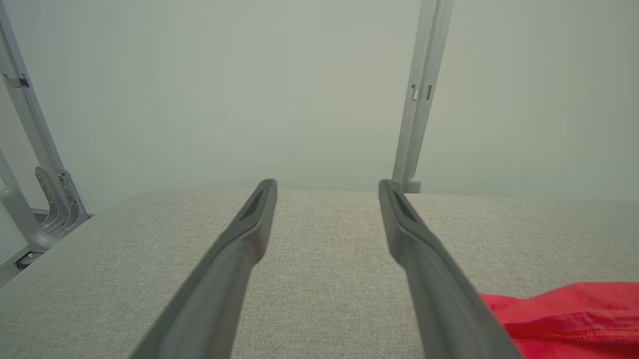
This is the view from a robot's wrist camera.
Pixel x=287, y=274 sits 25.6 cm from the camera.
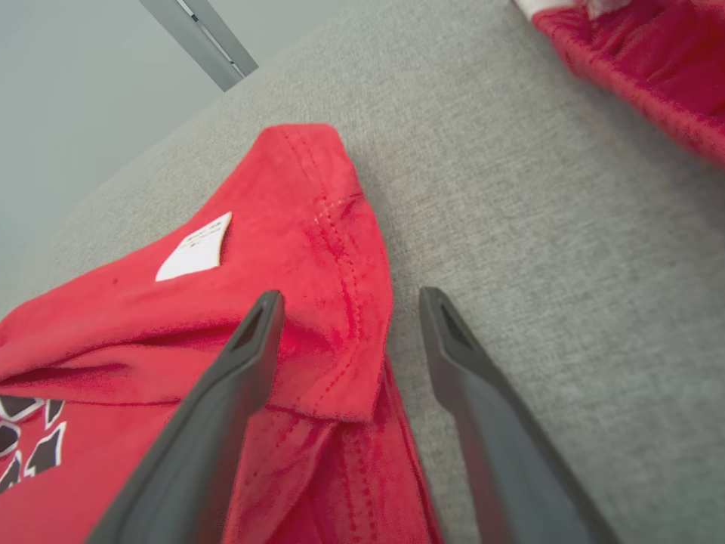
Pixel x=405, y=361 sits 10.2 cm from the camera.
